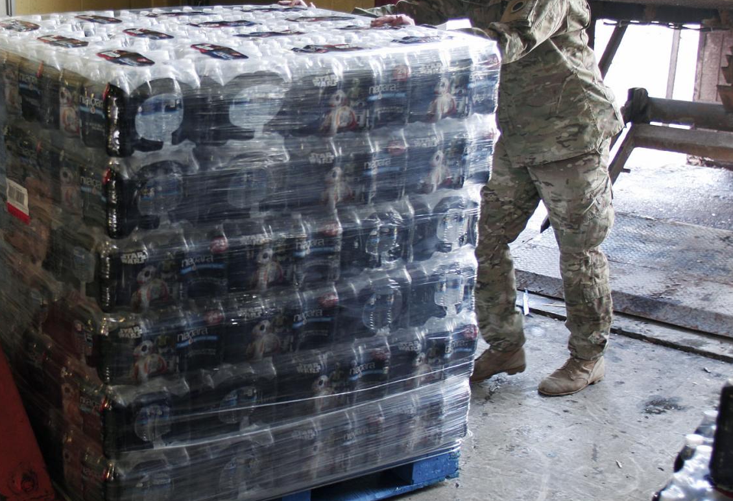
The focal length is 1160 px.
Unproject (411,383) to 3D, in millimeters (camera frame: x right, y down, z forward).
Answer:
(155, 476, 4260)

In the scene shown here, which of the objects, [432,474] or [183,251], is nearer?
[183,251]

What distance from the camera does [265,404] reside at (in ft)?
12.8

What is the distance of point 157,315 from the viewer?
11.7ft

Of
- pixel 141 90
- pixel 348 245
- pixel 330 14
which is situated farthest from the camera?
pixel 330 14

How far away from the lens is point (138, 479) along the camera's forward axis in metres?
3.66

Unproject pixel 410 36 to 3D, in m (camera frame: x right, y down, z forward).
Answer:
(0.15, -0.77, 4.21)

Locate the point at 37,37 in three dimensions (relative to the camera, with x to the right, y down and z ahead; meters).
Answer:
(-1.15, -0.75, 3.98)

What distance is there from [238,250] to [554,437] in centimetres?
191

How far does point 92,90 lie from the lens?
338cm

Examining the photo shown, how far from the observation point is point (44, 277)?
386cm

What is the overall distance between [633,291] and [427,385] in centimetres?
264

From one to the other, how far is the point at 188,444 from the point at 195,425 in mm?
65

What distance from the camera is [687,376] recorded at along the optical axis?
5626 millimetres

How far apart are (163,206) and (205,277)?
28cm

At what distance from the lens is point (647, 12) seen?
685 cm

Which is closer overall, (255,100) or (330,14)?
(255,100)

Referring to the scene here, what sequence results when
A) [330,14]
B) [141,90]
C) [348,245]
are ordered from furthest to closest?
[330,14]
[348,245]
[141,90]

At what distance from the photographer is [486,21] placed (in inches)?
201

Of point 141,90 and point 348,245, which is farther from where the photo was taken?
point 348,245

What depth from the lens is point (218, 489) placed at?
387cm

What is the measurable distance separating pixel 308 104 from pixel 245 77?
0.27 metres

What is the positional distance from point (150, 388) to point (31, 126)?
0.98m
